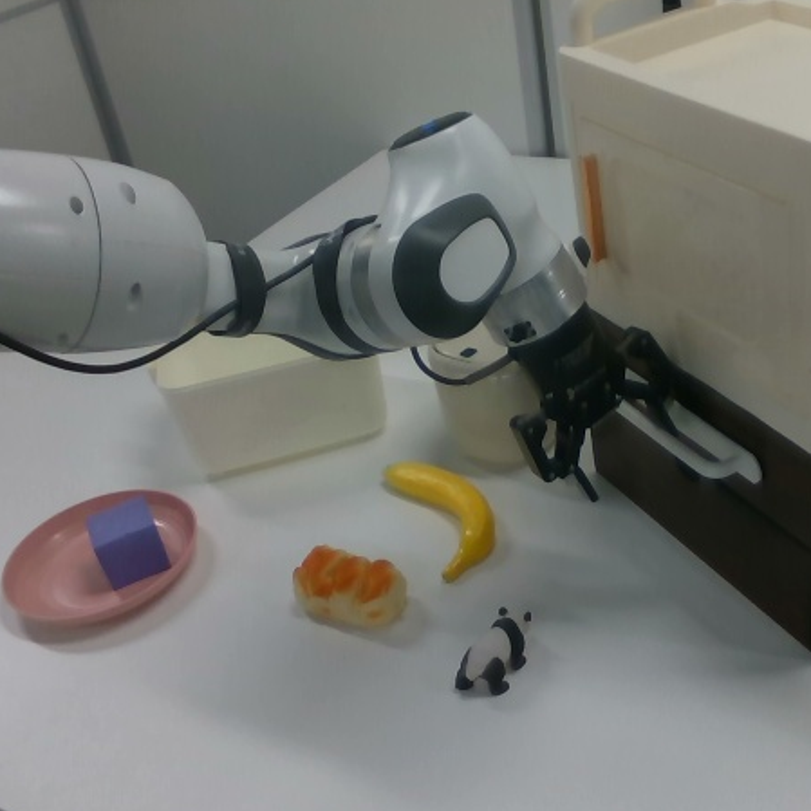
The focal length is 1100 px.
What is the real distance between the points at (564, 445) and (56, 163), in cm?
47.8
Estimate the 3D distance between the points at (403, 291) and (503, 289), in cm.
11.6
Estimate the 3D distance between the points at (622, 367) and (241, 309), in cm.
32.3
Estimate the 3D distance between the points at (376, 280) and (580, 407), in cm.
23.1
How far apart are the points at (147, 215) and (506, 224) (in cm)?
29.1
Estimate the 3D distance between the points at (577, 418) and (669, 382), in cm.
9.4
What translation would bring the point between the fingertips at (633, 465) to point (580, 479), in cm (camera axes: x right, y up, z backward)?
-4.8, -1.1, 3.0
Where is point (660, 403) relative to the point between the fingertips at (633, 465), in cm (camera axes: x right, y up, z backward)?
2.1, 5.4, 1.9
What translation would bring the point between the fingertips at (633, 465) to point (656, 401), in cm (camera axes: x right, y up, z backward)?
1.8, 5.6, 2.1
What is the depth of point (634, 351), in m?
0.931
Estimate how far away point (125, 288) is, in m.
0.585
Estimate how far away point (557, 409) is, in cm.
90.7
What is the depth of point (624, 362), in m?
0.922
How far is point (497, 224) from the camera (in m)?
0.784
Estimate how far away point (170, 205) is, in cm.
61.0
